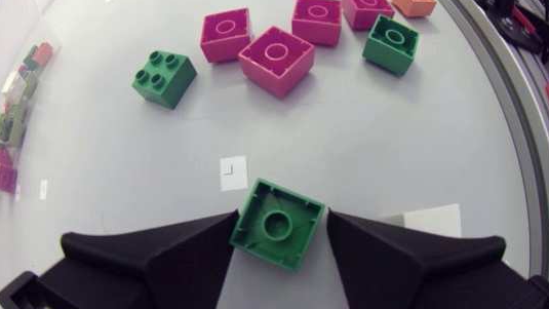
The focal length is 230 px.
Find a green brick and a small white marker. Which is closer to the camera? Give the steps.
Green brick: at (277, 227), depth ≈ 9.6 cm
Small white marker: at (233, 171), depth ≈ 12.5 cm
Comparison: 9.6 < 12.5
Answer: green brick
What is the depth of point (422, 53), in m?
0.146
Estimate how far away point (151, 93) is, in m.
0.125
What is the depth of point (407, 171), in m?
0.120
